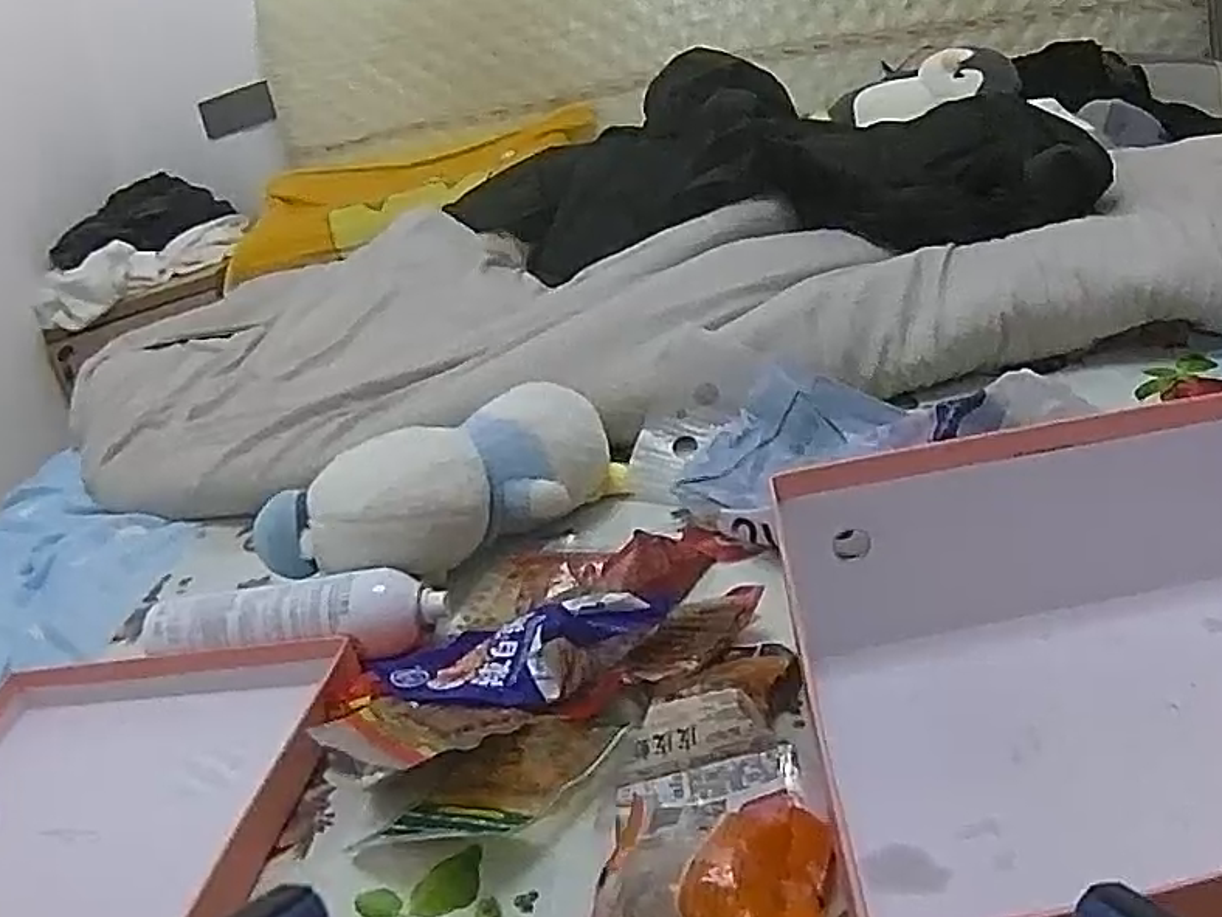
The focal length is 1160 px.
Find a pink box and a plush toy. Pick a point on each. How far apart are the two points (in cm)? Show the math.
Pink box: pixel (1179, 650), depth ≈ 59.6 cm
Plush toy: pixel (421, 497), depth ≈ 75.8 cm
Difference in the image plane ≈ 46.1 cm
Depth difference = 75.8 − 59.6 = 16.2 cm
Straight-line distance = √(difference in the image plane² + depth difference²) = √(46.1² + 16.2²) = 48.9 cm
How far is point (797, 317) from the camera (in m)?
0.920
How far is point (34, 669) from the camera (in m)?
0.787
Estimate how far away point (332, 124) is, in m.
2.053
